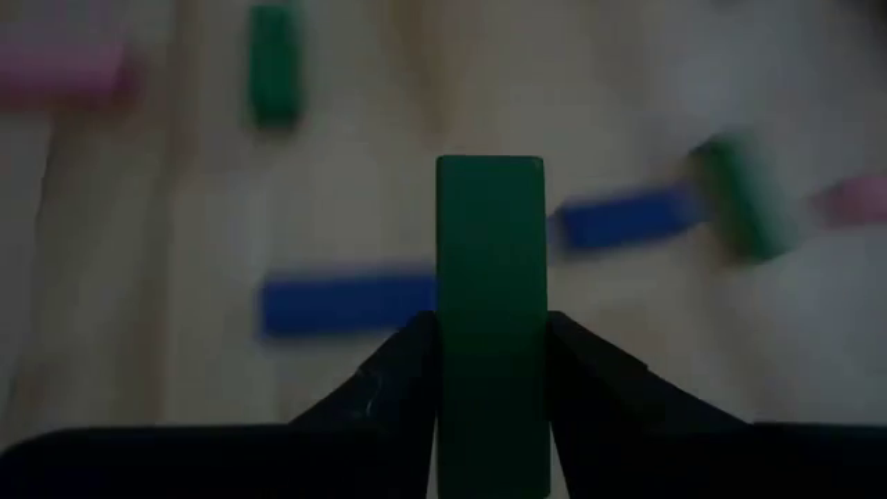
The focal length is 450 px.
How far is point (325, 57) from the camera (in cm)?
25.6
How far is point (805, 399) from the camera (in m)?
0.230
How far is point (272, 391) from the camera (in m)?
0.183
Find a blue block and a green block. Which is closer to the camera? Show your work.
Blue block: at (309, 307), depth ≈ 18.4 cm
Green block: at (494, 462), depth ≈ 8.8 cm
Compare the depths: 8.8 < 18.4
Answer: green block
